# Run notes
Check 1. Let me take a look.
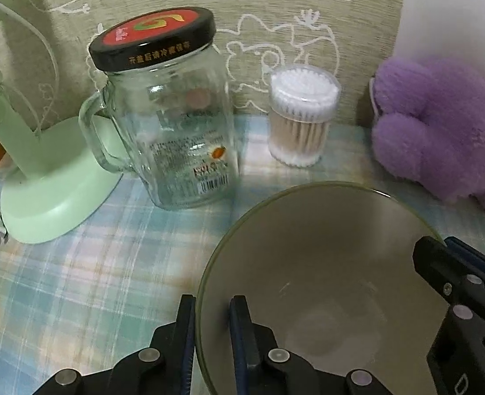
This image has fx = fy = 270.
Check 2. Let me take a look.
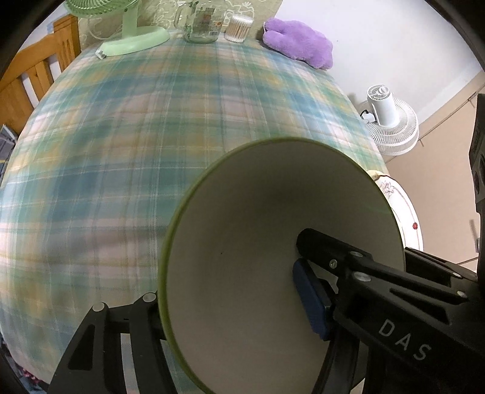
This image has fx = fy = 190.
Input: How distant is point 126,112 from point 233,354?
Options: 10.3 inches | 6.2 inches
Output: 10.3 inches
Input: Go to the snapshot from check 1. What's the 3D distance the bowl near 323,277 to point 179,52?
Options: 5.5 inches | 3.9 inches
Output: 5.5 inches
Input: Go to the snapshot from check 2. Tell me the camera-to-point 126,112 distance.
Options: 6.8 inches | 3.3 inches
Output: 6.8 inches
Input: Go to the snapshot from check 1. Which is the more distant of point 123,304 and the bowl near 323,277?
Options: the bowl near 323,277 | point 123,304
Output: point 123,304
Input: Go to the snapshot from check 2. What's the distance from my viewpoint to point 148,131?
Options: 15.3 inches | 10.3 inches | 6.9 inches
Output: 6.9 inches
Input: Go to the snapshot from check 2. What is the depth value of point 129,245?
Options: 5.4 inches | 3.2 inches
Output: 5.4 inches
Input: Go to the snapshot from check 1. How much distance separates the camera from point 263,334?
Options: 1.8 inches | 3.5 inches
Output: 3.5 inches
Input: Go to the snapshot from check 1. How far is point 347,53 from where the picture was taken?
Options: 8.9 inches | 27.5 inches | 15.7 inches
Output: 8.9 inches
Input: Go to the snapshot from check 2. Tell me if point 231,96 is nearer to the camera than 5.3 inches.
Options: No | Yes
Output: No
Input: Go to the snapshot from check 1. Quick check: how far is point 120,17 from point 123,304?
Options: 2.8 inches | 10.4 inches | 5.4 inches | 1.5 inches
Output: 10.4 inches
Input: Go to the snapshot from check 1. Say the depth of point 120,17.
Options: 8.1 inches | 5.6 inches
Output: 8.1 inches
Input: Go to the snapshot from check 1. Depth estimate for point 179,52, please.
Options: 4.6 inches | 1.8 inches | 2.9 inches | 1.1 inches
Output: 4.6 inches
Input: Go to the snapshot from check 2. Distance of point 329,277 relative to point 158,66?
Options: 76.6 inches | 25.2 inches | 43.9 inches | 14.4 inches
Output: 14.4 inches
